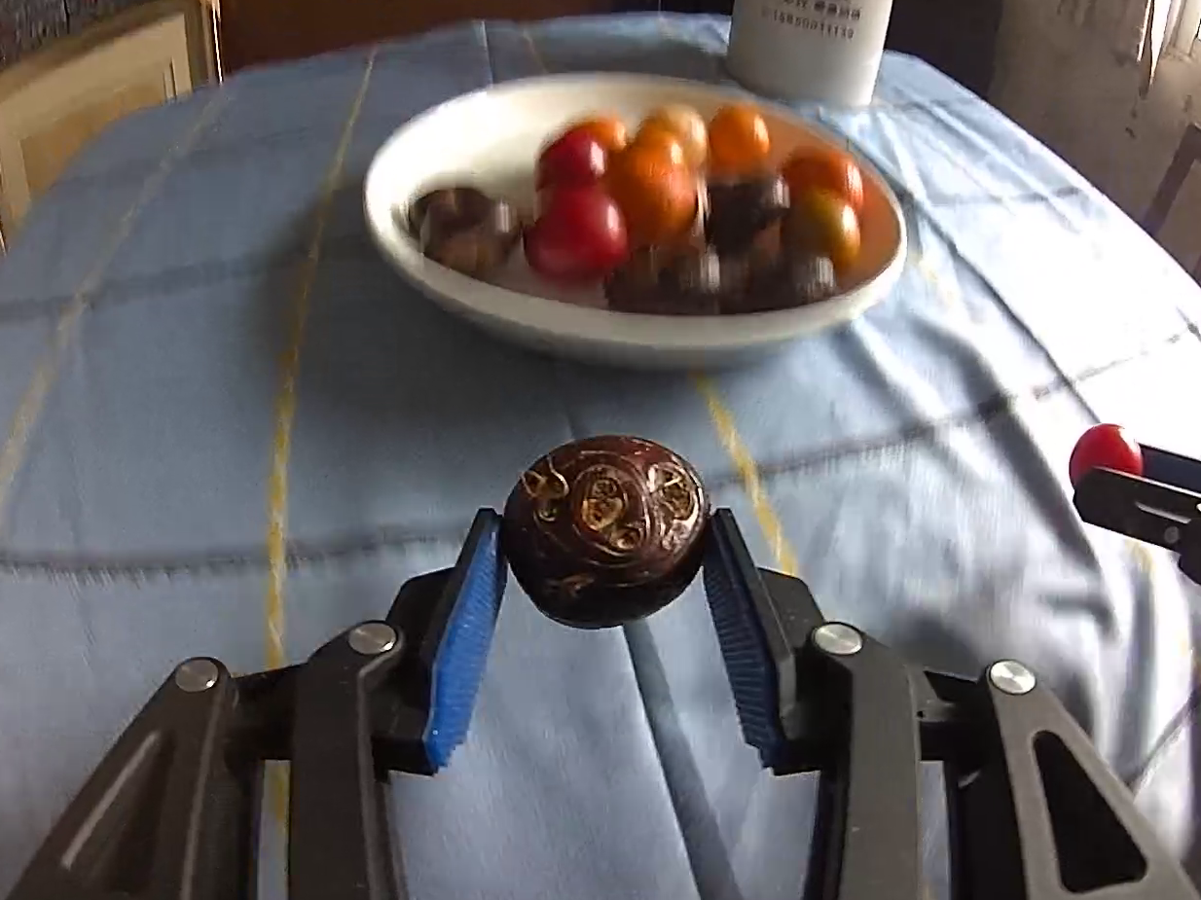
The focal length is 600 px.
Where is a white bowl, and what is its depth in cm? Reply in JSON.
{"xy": [484, 140], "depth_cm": 32.2}
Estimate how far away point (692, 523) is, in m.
0.111
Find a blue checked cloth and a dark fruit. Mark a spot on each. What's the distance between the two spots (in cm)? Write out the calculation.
Blue checked cloth: at (164, 385), depth ≈ 20.8 cm
Dark fruit: at (608, 518), depth ≈ 10.8 cm
Difference across the image ≈ 19.1 cm
Depth difference = 20.8 - 10.8 = 10.0 cm
Straight-line distance = √(difference across the image² + depth difference²) = √(19.1² + 10.0²) = 21.6 cm
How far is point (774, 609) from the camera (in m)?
0.084
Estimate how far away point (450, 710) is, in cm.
7.0
